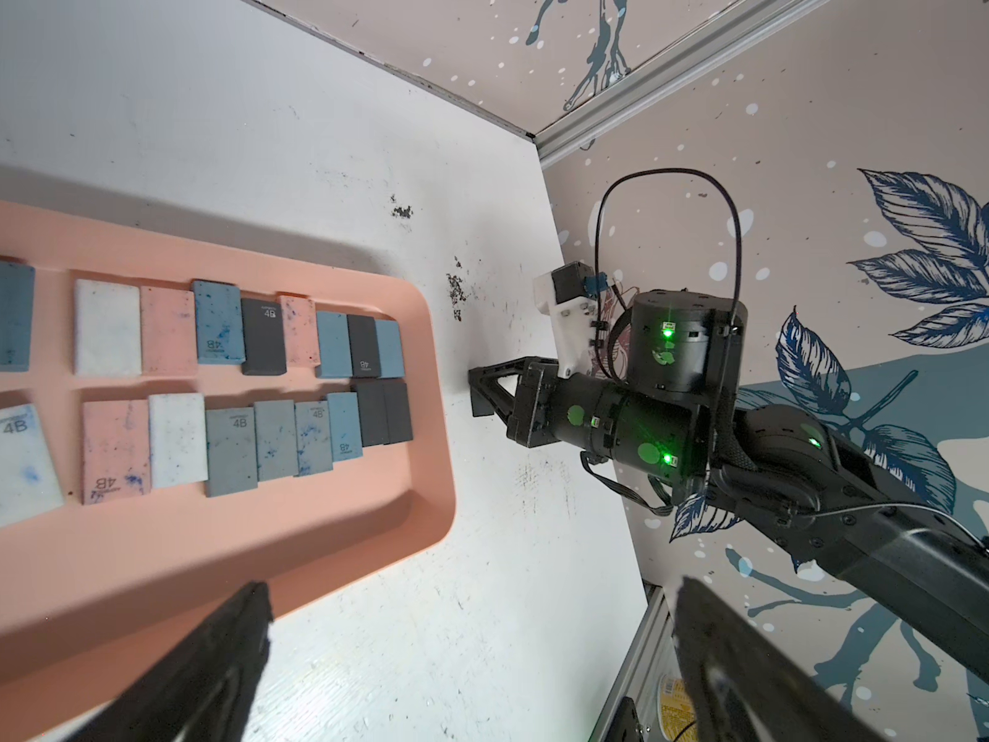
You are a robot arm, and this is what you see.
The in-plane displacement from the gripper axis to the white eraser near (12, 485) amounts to 18.9 cm left and 3.2 cm down.
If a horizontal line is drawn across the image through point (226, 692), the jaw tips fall above it.
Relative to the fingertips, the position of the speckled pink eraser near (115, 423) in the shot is higher.
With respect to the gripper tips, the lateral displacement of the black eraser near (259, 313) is 13.2 cm left.
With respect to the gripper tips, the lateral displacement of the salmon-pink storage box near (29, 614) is 18.6 cm left.
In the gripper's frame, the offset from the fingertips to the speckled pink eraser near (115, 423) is 17.1 cm left, 2.7 cm down and 10.5 cm forward.
